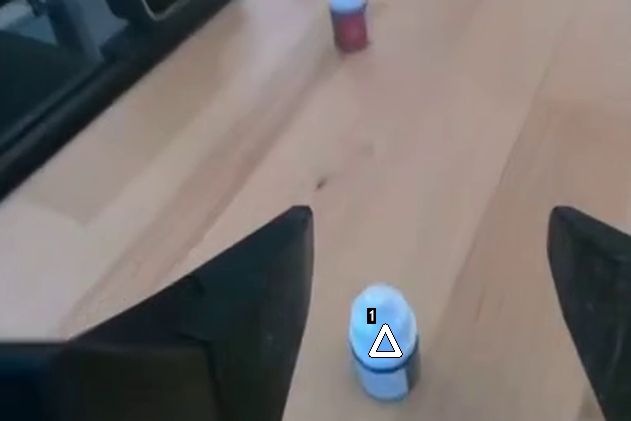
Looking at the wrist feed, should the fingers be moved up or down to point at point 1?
down
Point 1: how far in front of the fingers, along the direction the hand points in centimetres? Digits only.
1.2
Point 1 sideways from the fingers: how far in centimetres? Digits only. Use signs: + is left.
1.1
